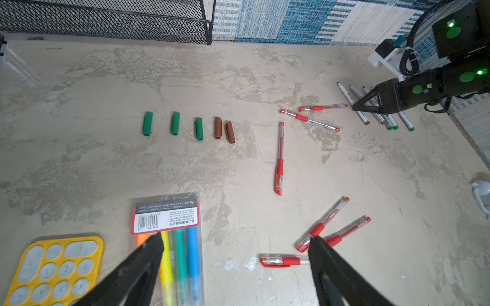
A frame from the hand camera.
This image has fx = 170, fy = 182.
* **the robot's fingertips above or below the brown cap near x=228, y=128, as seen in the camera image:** below
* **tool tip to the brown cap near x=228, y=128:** 25.7 cm
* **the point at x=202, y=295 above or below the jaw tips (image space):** below
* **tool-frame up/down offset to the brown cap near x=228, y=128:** down: 3.0 cm
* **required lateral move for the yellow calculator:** left
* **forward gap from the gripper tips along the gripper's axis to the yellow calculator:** 5.8 cm
